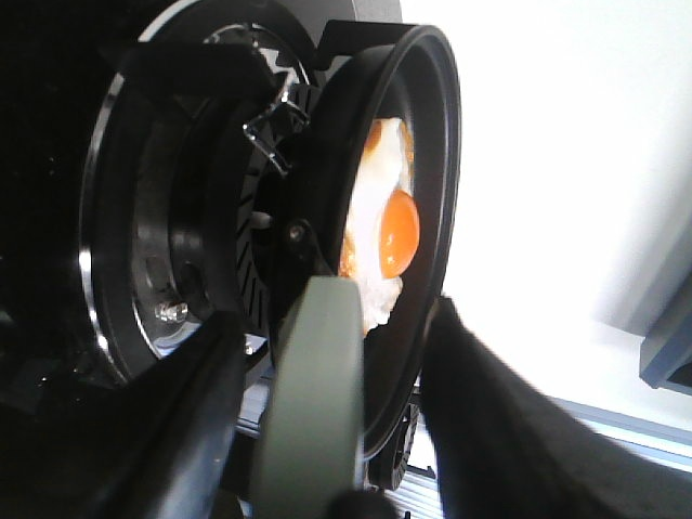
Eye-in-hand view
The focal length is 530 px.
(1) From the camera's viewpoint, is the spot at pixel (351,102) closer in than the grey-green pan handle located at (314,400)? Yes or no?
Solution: no
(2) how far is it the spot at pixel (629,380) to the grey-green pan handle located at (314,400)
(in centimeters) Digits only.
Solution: 104.0
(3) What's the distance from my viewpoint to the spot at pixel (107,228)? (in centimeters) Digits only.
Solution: 16.5
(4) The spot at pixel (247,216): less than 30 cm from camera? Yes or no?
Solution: yes
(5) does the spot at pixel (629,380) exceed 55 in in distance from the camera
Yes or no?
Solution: no
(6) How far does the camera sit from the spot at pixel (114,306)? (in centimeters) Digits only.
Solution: 17.4
